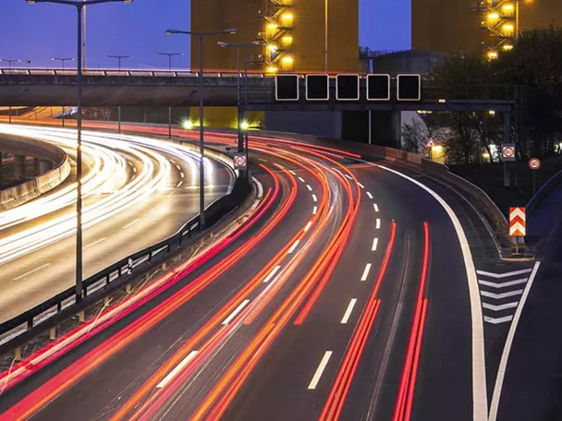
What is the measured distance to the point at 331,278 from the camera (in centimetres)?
3893

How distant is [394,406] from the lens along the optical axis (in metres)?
22.7

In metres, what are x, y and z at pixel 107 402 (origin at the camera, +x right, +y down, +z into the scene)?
(-3.39, 3.75, 22.96)

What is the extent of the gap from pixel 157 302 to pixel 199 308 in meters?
1.73

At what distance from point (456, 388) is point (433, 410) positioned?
196 cm

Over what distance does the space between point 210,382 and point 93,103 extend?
52488 mm

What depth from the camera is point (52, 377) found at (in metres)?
25.3

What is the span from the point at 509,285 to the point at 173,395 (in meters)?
16.7

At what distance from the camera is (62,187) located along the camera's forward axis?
2924 inches

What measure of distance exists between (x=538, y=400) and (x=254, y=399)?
5625mm

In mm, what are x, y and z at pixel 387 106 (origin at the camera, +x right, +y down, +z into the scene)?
(5875, -5720, 64211)

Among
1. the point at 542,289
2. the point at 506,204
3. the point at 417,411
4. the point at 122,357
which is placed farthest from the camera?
the point at 506,204

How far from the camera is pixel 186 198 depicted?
69.3 m

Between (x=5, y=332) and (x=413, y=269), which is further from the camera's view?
(x=413, y=269)

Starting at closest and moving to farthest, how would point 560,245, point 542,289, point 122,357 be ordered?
point 122,357 < point 542,289 < point 560,245

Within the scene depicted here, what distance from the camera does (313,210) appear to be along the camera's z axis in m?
57.2

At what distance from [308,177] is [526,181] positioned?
13.5 metres

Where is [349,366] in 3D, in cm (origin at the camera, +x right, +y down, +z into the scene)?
(155, 351, 2636)

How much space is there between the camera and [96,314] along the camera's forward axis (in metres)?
32.7

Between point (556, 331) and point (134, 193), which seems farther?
point (134, 193)

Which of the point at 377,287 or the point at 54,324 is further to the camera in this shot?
the point at 377,287

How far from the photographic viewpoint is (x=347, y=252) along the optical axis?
4441cm

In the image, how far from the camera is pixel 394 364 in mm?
26560
